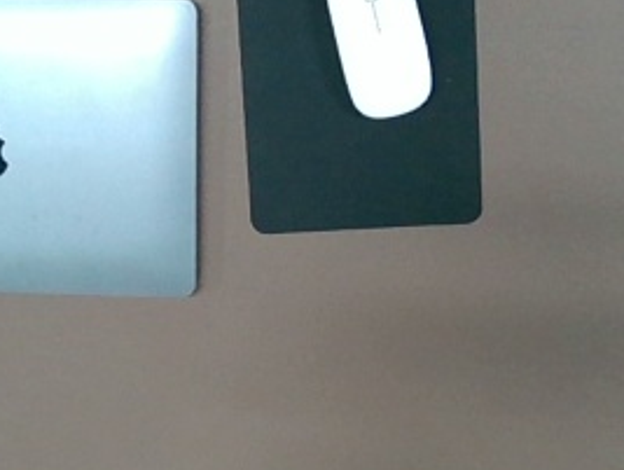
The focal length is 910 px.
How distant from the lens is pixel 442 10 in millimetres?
626

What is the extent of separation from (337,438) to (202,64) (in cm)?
29.3

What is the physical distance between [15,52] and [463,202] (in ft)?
1.101

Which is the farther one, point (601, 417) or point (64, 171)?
point (601, 417)

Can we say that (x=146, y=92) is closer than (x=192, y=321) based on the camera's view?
Yes

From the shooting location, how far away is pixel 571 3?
2.059 ft

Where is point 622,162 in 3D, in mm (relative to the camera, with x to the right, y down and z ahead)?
(218, -52, 649)

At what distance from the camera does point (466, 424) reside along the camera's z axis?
684 mm

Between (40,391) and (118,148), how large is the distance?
0.196 meters

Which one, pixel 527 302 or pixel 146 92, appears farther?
pixel 527 302

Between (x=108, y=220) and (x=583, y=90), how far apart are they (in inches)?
13.67

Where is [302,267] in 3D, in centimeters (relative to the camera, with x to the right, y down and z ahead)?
(-0.8, 2.3, 66.1)

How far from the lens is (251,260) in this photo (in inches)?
25.98

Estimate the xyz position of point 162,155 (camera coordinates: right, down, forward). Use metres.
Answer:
(-0.106, -0.056, 0.636)

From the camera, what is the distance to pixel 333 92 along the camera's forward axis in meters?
0.637

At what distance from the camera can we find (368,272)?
2.173 ft

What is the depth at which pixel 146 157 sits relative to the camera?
0.636 m

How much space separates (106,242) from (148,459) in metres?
0.171

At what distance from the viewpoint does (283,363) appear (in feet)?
2.213

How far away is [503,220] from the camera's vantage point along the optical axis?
2.152 feet

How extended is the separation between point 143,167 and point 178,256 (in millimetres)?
69
